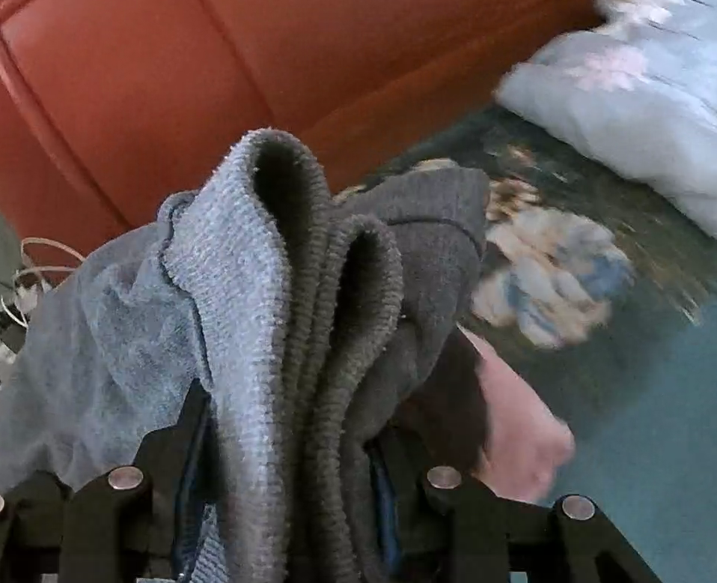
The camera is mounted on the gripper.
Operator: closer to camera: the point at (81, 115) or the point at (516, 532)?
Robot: point at (516, 532)
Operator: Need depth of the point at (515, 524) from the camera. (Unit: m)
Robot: 0.080
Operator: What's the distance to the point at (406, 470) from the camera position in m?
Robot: 0.092
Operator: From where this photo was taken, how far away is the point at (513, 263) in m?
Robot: 0.520
